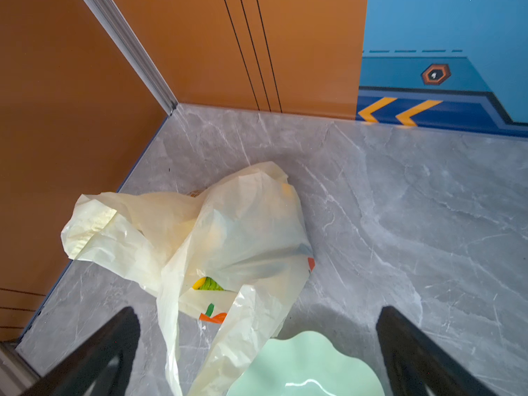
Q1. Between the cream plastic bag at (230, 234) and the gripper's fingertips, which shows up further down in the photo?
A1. The gripper's fingertips

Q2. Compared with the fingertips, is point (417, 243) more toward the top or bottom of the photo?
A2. Top

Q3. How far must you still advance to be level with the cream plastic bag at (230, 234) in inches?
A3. Approximately 6.8in

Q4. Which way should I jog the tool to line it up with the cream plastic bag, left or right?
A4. Left

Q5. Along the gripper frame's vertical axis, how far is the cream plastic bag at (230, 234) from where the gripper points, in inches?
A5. Down by 3.8in

